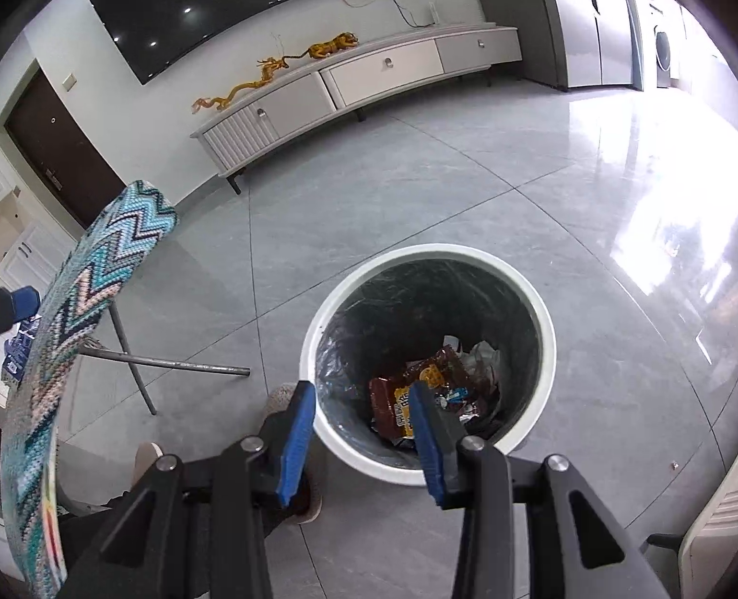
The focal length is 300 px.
The distance from the camera to the spot at (468, 87) is 49.9 inches.
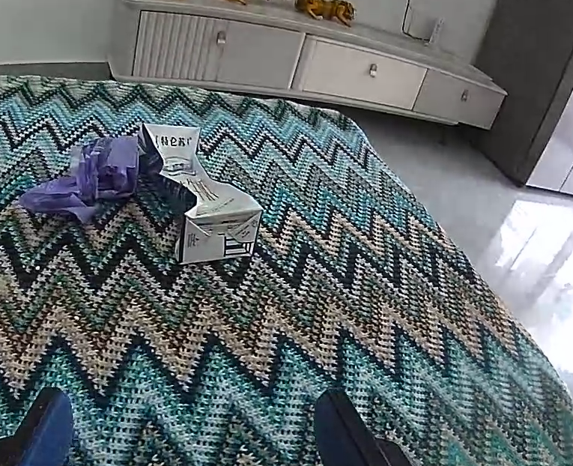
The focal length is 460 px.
The distance from the camera to the spot at (483, 225) is 64.1 inches.
